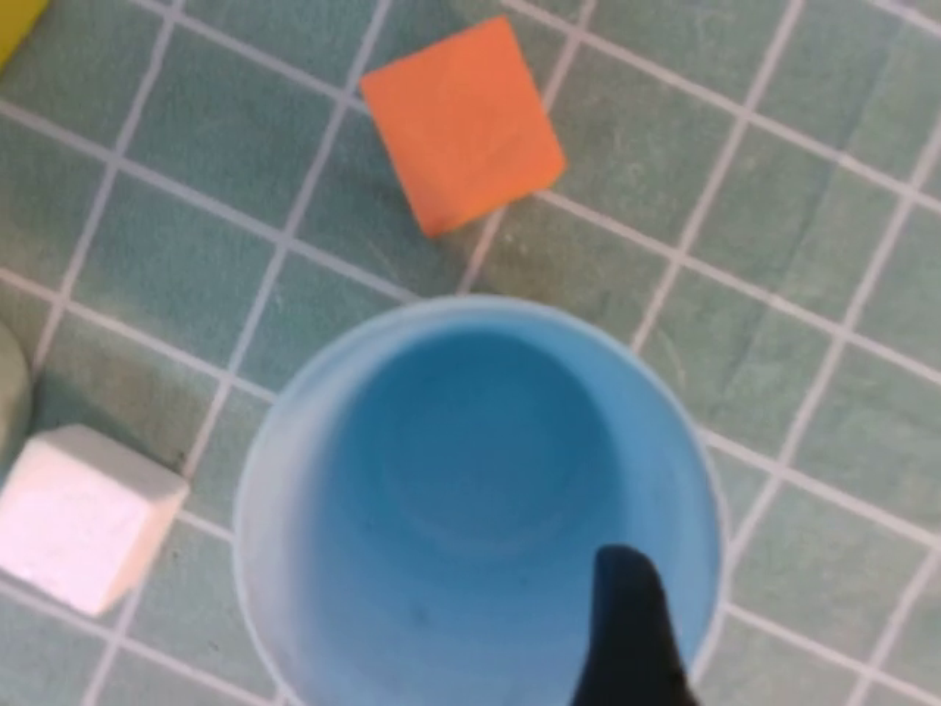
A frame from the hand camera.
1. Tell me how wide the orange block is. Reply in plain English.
Roughly 0.035 m.
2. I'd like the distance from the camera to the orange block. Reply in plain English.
The camera is 0.194 m from the orange block.
